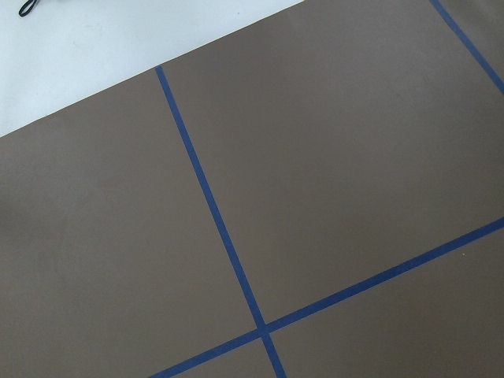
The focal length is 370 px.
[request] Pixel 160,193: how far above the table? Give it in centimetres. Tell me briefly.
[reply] It's 0.0 centimetres up.
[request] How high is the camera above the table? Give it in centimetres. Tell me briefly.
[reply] It's 44.3 centimetres up.
